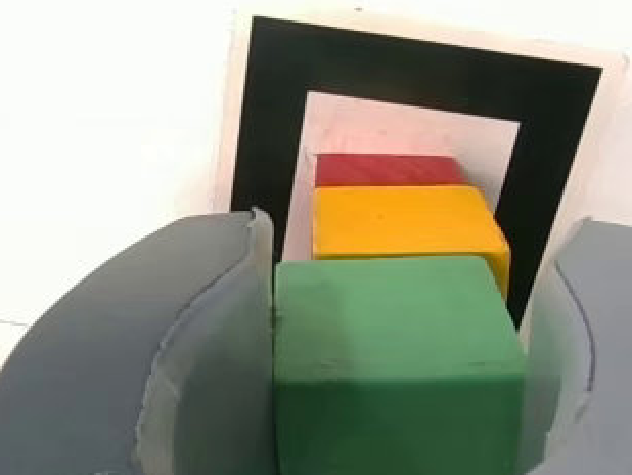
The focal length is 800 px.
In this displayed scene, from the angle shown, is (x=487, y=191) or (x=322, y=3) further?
(x=487, y=191)

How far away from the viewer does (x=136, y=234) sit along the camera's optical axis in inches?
9.83

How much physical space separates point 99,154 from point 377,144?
0.272 ft

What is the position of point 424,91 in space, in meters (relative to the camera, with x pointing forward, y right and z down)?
(0.230, 0.030, -0.041)

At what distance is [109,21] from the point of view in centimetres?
22.4

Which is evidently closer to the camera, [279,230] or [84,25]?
[84,25]

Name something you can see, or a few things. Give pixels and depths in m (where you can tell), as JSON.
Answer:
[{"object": "green cube", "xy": [397, 394]}, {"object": "red cube", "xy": [385, 170], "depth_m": 0.232}, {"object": "yellow cube", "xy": [408, 228]}]

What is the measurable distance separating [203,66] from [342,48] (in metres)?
0.039

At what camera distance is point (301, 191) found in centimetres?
24.3

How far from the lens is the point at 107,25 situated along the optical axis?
22.4 centimetres

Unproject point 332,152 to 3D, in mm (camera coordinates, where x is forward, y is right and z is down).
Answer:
(238, 4, -25)

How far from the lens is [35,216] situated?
0.248m

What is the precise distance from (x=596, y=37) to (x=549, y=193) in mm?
45

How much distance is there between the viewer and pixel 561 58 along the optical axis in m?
0.226

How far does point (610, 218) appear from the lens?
0.245 meters

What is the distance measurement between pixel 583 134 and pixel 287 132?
0.278ft

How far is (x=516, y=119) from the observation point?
9.19 inches
